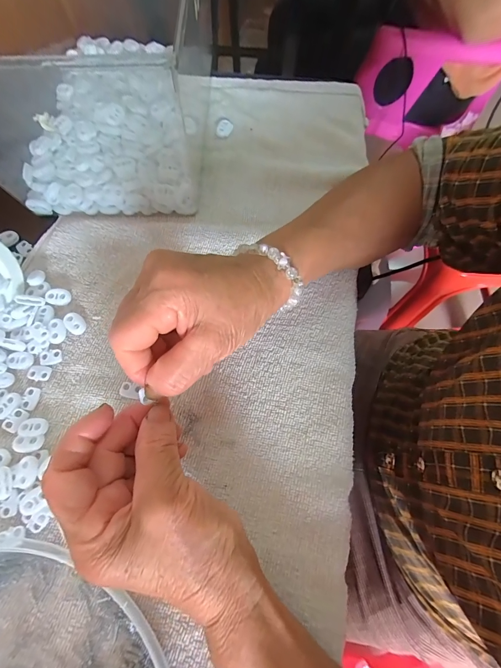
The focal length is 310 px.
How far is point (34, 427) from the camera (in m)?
0.239
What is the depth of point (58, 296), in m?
0.278
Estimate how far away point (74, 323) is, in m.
0.270
